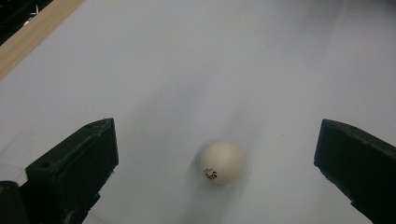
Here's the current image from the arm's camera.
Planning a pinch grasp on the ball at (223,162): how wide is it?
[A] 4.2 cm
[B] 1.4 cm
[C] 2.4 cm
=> A
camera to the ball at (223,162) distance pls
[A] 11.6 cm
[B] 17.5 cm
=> B
